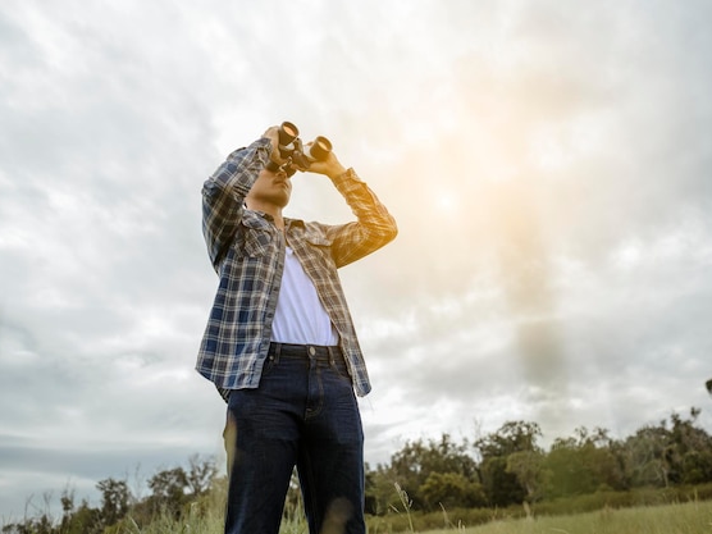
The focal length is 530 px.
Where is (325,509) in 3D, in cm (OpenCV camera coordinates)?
(-11, 86, 189)

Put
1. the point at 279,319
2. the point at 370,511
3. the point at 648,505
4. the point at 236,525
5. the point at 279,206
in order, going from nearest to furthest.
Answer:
the point at 236,525 < the point at 279,319 < the point at 279,206 < the point at 648,505 < the point at 370,511

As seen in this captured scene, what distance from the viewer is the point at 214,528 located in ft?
12.6

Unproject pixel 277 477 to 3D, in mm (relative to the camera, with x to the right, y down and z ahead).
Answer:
(-265, 704, 1780)

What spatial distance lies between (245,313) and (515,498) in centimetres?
2094

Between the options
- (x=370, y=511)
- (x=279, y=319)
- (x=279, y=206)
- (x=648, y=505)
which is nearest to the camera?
(x=279, y=319)

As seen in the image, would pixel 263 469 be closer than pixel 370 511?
Yes

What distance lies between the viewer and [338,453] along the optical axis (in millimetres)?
1890

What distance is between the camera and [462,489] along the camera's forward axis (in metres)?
18.0

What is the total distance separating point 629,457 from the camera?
69.3 ft

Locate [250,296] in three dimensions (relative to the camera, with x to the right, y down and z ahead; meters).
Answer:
(-0.42, 0.12, 2.10)

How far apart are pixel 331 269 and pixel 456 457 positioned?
68.7 ft

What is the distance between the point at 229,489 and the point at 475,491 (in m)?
19.1

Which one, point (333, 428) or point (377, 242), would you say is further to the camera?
point (377, 242)

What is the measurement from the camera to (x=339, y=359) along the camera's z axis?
2.08 m

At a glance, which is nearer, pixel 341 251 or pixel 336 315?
pixel 336 315

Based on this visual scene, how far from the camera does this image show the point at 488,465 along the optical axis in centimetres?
2093

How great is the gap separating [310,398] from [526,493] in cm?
2038

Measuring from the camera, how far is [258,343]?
1.94 m

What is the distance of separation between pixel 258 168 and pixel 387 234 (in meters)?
0.77

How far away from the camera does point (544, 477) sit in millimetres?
19205

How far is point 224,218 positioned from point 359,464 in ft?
3.60

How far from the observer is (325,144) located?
2.80 m
